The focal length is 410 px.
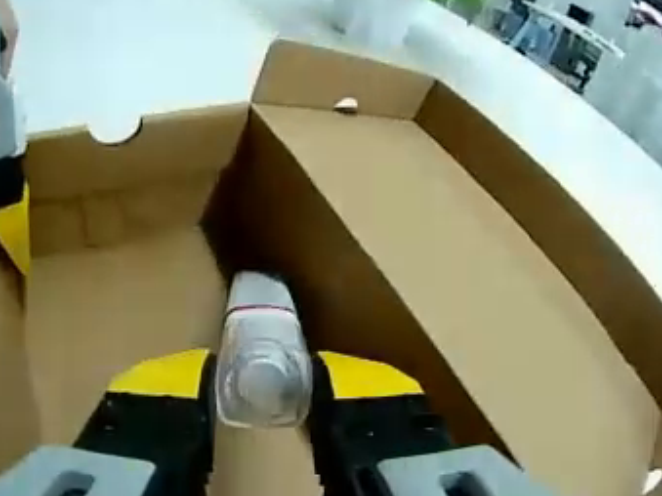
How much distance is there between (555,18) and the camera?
291.6cm

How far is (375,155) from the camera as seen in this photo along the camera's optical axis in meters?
0.232

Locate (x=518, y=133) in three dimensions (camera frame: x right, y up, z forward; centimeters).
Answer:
(27.2, 14.6, 52.7)

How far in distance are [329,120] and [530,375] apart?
181 millimetres

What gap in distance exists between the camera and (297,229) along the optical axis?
7.83 inches

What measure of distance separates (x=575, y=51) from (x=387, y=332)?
4.362 meters

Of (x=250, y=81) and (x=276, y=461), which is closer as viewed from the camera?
(x=276, y=461)

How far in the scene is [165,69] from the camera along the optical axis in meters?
0.397

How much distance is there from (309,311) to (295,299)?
0.044 ft

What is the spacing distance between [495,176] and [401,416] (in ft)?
0.755

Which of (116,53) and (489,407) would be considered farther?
(116,53)

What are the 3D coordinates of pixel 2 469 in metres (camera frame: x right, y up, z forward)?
(-0.105, -0.087, 0.094)

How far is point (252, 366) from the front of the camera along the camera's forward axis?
0.114 metres

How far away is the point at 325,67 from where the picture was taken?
0.230 metres

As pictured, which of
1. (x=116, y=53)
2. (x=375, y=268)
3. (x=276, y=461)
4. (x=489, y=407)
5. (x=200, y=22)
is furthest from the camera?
(x=200, y=22)

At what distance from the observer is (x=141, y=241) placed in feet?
0.794

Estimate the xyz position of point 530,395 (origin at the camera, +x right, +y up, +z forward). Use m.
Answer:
(0.081, -0.062, 0.145)

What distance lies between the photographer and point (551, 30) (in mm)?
3272

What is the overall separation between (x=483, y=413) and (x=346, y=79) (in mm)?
207

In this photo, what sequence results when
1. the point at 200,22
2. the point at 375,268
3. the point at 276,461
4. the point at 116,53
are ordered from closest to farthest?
1. the point at 375,268
2. the point at 276,461
3. the point at 116,53
4. the point at 200,22

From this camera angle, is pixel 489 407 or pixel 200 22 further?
pixel 200 22

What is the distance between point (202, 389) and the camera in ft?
0.288

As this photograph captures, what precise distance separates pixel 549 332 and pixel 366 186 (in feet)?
0.400
